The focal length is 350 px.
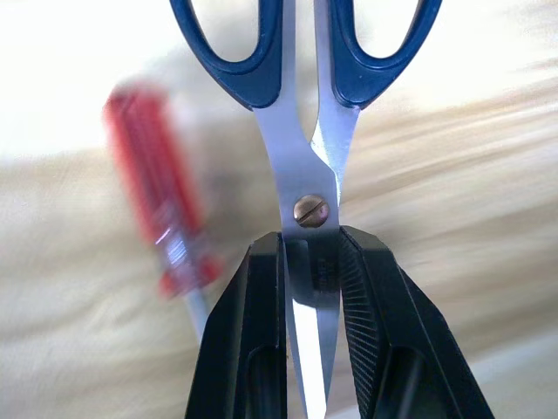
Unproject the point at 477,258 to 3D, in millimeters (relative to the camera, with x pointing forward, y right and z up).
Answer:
(157, 91, -21)

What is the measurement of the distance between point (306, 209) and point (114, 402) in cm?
11.1

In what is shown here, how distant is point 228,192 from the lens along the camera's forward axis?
0.141 metres

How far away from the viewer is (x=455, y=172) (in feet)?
0.524

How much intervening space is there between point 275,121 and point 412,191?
0.299ft

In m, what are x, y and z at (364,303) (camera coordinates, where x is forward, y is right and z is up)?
(0.071, 0.017, -0.019)

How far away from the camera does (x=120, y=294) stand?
0.439 feet

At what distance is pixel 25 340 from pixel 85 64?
0.364 feet

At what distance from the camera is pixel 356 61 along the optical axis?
0.276 ft

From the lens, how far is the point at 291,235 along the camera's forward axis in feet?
0.315

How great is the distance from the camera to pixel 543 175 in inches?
6.51

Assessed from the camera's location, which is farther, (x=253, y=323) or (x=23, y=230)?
(x=23, y=230)

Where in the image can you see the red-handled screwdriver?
(158, 210)

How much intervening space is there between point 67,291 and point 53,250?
0.017m

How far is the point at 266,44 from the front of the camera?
0.271ft

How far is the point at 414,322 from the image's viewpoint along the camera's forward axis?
64 mm

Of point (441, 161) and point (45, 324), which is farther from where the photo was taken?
point (441, 161)

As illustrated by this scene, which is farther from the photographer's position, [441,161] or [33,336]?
[441,161]
